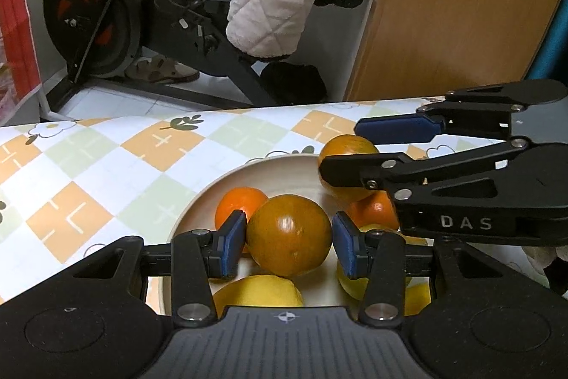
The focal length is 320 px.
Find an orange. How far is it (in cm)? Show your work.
Pixel: (289, 230)
Opposite edges: (249, 247), (329, 222)
Apparent size = √((329 - 249)² + (247 - 222)²) = 84 px
Actual size ≈ 3.9 cm
Depth = focal length · actual size / apparent size = 320 · 3.9 / 84 = 14.9 cm
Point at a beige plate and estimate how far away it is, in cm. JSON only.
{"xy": [293, 174], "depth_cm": 23.5}
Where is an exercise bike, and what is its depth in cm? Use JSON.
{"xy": [99, 18], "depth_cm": 83.1}
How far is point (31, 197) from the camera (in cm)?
19.3
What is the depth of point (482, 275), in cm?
7.3
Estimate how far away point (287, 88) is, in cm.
107.0
